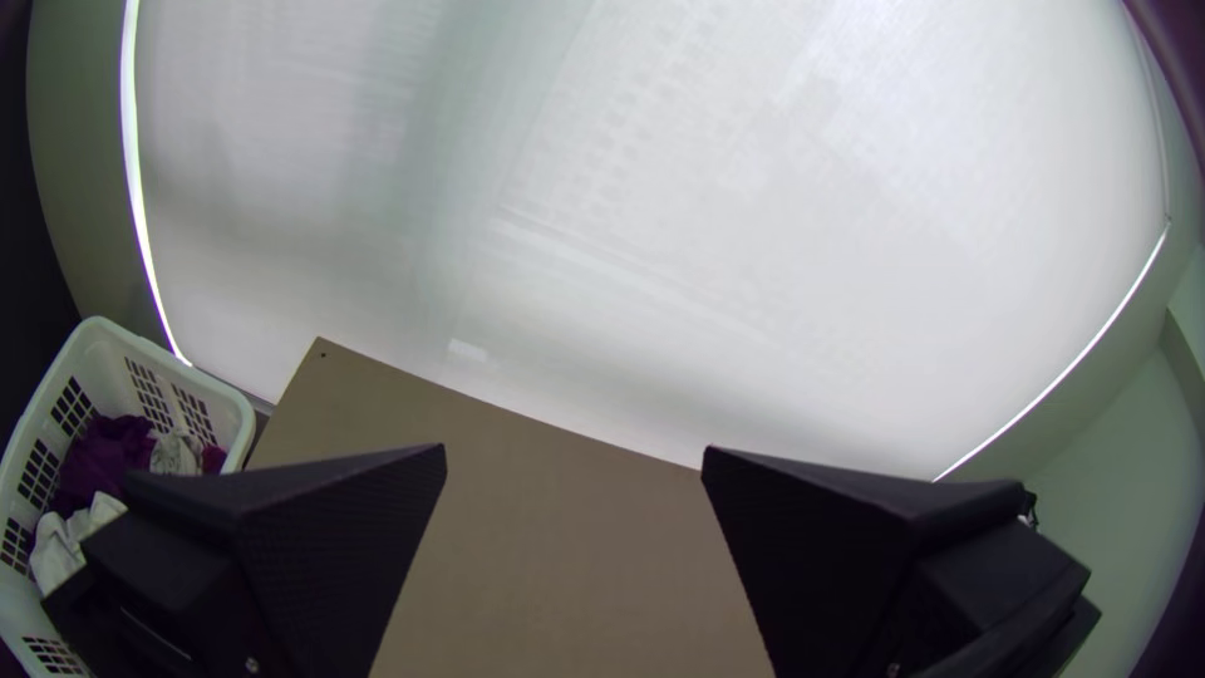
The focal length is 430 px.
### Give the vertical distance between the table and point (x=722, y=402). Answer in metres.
It's 0.126 m up.

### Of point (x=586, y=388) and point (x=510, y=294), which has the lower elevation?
It's point (x=586, y=388).

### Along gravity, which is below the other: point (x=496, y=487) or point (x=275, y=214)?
It's point (x=496, y=487).

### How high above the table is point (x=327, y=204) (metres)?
It's 0.207 m up.

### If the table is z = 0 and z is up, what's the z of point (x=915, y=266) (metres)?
It's 0.465 m up.

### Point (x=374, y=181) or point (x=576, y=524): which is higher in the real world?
Point (x=374, y=181) is higher.

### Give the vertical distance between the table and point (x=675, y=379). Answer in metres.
It's 0.138 m up.

